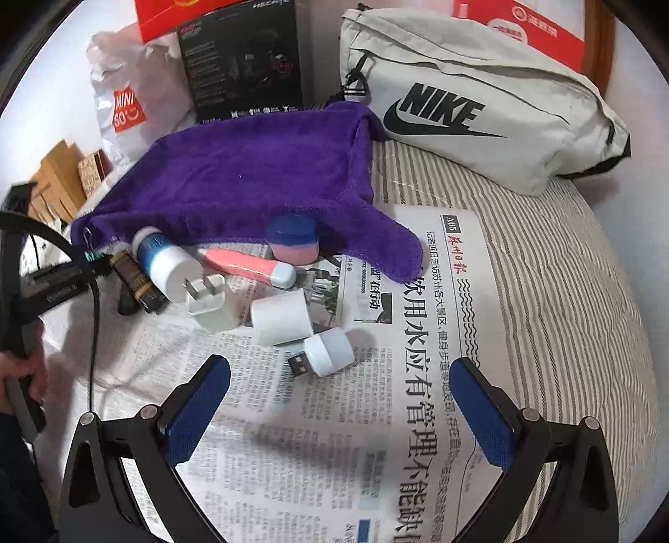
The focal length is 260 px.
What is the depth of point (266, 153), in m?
0.278
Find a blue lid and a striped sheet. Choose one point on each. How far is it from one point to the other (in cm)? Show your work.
Blue lid: at (289, 230), depth ≈ 16.1 cm
Striped sheet: at (558, 272), depth ≈ 17.9 cm
Difference in the image plane ≈ 24.3 cm
Depth difference = 17.9 − 16.1 = 1.8 cm
Distance = √(difference in the image plane² + depth difference²) = √(24.3² + 1.8²) = 24.4 cm
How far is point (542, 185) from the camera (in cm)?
22.6
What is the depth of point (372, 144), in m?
0.294
